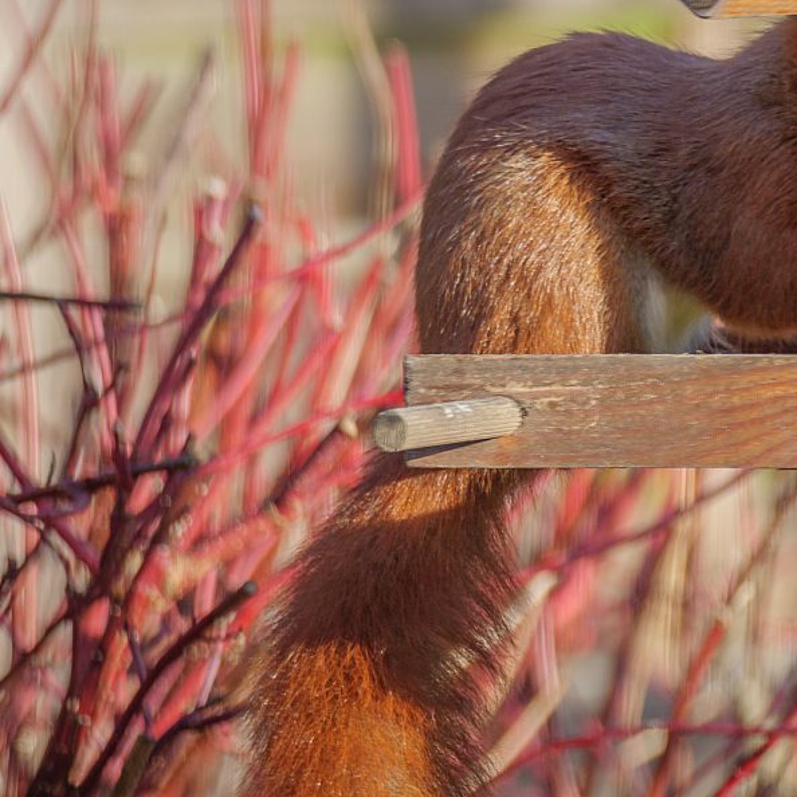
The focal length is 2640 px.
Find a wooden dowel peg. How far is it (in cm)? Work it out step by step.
Location: (447, 423)
Edge pixels: (373, 434), (522, 412)
Apparent size = sqrt((522 - 373)**2 + (434 - 412)**2) = 151 px
Physical size ~ 3.3 cm
Depth = focal length * physical size / apparent size = 2640 * 3.3 / 151 = 57.7 cm
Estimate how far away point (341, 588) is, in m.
0.682
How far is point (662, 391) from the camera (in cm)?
59.2
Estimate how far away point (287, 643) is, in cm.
68.0
